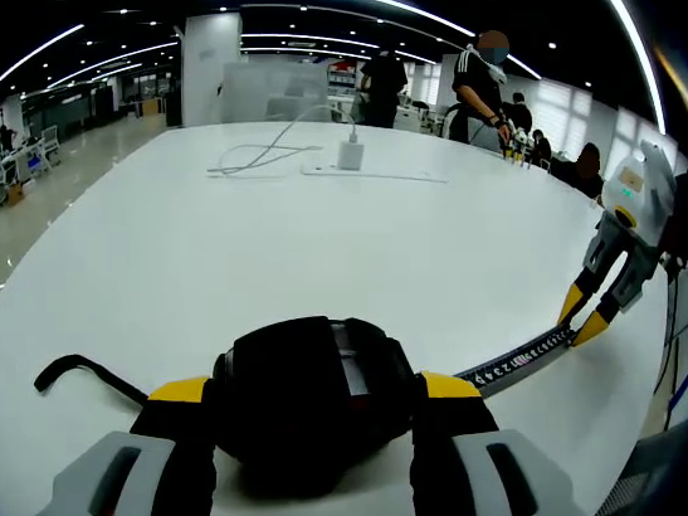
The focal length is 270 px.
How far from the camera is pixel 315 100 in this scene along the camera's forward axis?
37.62 inches

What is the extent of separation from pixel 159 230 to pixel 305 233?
0.18 meters

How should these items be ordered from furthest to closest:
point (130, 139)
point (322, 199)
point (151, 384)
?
1. point (130, 139)
2. point (322, 199)
3. point (151, 384)

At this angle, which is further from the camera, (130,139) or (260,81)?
(130,139)

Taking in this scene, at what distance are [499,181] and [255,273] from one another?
28.63 inches

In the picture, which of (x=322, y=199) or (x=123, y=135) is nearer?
(x=322, y=199)

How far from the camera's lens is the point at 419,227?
343 mm

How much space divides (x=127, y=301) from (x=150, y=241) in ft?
0.31

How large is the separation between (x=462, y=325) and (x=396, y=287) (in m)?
0.07

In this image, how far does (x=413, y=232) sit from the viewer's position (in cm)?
32.8

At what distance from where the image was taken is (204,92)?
328.7cm

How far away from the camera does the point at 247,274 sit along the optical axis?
0.739 ft

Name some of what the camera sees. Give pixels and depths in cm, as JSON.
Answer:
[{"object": "black tape measure case", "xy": [305, 358], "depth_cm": 7.9}]

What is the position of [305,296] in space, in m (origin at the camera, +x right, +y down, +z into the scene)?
(-0.032, 0.032, 0.216)

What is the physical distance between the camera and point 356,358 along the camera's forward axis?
8.0 cm

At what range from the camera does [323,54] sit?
4.76 m

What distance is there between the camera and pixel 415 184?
1.585 feet

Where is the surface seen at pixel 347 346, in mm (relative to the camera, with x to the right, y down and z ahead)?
(1, 28, 82)
